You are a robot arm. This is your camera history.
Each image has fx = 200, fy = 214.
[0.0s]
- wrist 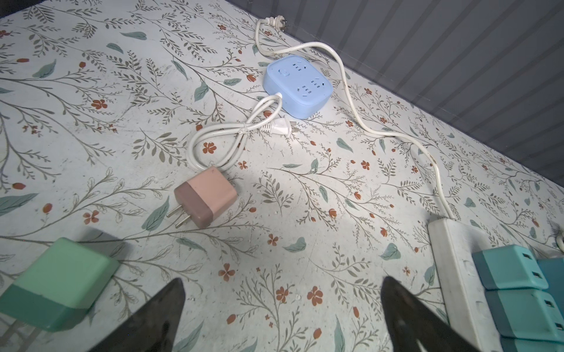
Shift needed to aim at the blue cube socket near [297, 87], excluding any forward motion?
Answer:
28 mm right, then 65 mm up
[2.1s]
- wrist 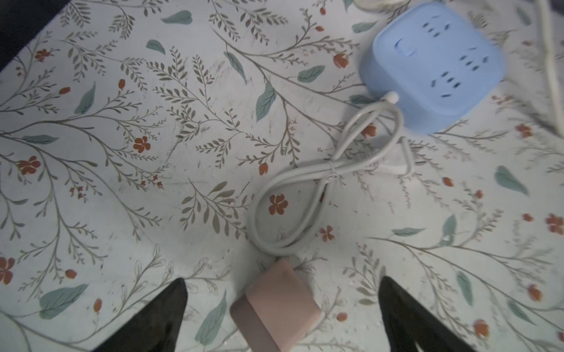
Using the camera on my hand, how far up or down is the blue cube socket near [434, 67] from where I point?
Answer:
90 mm up
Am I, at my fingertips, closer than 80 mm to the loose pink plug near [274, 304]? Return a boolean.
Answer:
true
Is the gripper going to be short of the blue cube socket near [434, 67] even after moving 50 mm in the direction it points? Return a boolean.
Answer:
true
